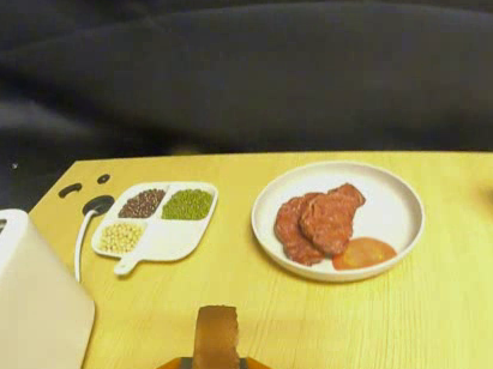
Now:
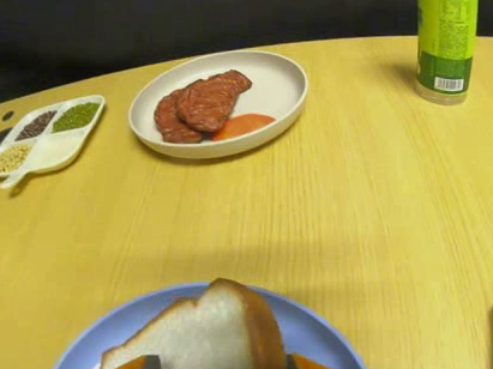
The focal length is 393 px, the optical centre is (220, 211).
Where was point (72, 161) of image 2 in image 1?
[188, 255]
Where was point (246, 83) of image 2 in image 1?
[361, 200]
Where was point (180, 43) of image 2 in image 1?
[288, 133]
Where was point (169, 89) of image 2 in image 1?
[287, 194]
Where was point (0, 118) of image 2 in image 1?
[94, 179]
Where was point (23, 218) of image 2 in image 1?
[136, 307]
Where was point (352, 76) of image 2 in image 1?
[454, 199]
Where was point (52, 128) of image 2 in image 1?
[162, 213]
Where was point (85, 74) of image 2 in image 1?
[185, 147]
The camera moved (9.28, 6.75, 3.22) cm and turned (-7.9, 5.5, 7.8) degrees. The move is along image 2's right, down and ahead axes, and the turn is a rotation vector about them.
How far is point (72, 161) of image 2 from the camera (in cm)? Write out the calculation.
Same point in image 1: (188, 255)
Lens distortion: too large to triangulate
Estimated depth ≈ 43.6 cm
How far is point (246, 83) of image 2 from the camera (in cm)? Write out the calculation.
Same point in image 1: (361, 200)
Lens distortion: too large to triangulate
Estimated depth ≈ 45.0 cm
